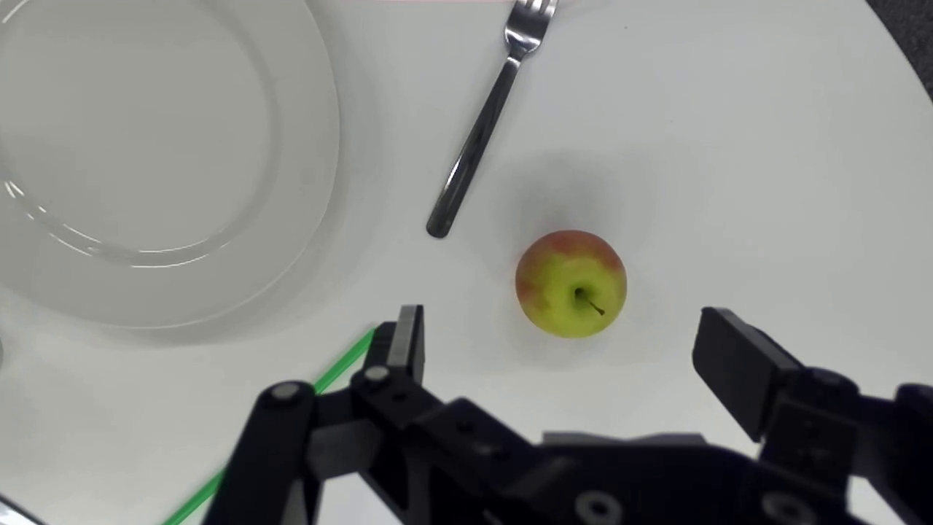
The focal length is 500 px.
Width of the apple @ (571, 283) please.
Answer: Approx. 65 mm
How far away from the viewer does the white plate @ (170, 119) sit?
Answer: Approx. 305 mm
